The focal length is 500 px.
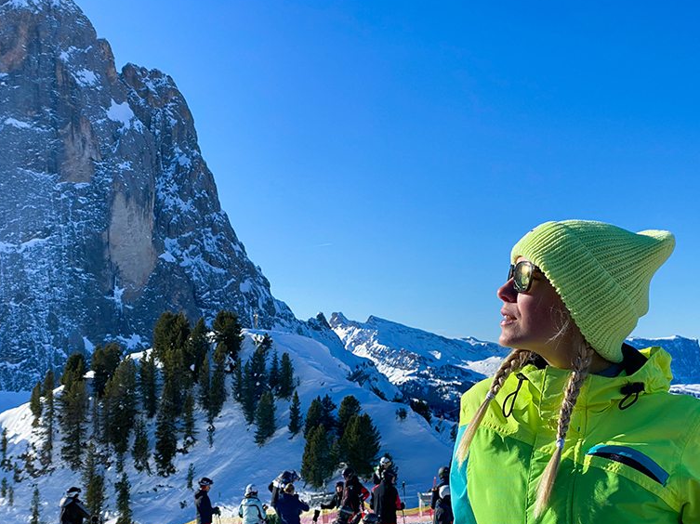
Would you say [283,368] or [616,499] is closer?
[616,499]

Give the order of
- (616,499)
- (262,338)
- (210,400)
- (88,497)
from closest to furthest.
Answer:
(616,499) → (88,497) → (210,400) → (262,338)

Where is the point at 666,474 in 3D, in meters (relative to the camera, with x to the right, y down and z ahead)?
(0.86, 0.58, 1.37)

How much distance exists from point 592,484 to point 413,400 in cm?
5624

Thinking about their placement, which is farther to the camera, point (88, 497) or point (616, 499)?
point (88, 497)

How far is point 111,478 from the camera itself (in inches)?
1569

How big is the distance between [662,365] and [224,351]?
163 ft

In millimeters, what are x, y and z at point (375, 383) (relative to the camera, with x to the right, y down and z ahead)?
(3857, 18790, 76888)

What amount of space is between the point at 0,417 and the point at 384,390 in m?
47.2

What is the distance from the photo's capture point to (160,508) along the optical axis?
34491mm

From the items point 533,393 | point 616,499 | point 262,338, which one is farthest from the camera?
point 262,338

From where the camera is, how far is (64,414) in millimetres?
44985

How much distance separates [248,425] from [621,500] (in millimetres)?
43502

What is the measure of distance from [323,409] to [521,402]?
41121 millimetres

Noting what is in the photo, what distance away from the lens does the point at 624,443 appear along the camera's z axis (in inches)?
56.7

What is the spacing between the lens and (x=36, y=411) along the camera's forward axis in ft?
156

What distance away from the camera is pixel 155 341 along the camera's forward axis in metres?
52.9

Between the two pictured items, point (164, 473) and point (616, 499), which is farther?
point (164, 473)

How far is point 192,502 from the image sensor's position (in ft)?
114

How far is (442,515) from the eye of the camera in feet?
26.9

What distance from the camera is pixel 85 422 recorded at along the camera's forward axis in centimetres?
4445

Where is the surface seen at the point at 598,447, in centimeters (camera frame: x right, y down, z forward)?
(73, 55, 147)

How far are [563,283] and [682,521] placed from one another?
740mm
